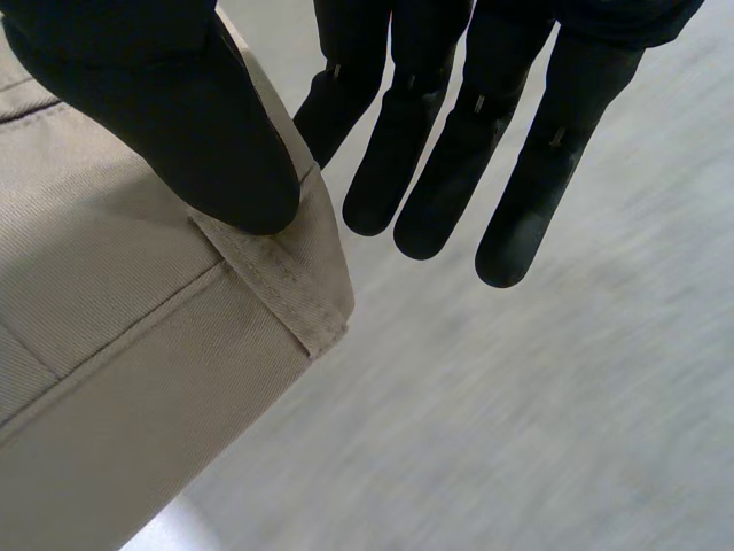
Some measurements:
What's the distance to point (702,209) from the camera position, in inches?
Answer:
19.7 inches
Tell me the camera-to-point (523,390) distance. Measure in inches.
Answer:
20.0 inches
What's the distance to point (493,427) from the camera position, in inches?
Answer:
19.9 inches
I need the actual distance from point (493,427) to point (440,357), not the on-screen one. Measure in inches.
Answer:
3.8 inches
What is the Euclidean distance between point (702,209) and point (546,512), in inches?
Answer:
14.8 inches
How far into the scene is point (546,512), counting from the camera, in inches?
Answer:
18.9 inches
